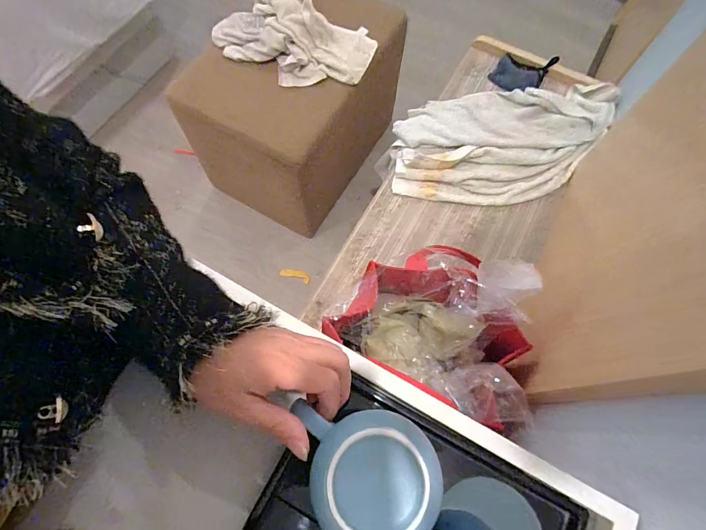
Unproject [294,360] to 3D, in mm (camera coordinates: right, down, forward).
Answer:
(-39, 64, 260)

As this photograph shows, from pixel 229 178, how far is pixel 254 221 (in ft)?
0.704

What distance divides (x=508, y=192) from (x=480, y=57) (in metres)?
0.446

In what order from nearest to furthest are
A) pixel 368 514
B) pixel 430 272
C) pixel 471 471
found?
1. pixel 368 514
2. pixel 471 471
3. pixel 430 272

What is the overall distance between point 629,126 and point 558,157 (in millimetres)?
150

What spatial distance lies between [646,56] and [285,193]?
1048mm

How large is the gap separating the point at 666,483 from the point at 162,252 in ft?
1.349

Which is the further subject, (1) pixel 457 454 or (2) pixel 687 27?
(2) pixel 687 27

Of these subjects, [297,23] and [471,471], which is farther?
[297,23]

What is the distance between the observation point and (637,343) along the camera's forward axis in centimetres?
83.9

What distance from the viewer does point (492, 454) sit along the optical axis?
29.7 centimetres

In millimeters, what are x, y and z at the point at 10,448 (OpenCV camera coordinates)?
(-167, 89, 190)

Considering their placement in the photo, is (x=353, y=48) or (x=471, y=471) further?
(x=353, y=48)

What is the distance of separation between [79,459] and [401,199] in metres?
0.724

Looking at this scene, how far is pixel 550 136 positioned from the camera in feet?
2.979

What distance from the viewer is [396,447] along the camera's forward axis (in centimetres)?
23.4

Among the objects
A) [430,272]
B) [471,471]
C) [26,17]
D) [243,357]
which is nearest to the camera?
[243,357]

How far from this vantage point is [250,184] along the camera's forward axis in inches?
46.07

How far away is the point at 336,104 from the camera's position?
1.041m

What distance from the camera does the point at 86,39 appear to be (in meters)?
1.253

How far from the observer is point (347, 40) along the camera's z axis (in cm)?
102.7

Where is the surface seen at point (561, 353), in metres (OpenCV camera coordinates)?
(0.501, 0.212, 0.937)

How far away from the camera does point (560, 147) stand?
2.981 ft
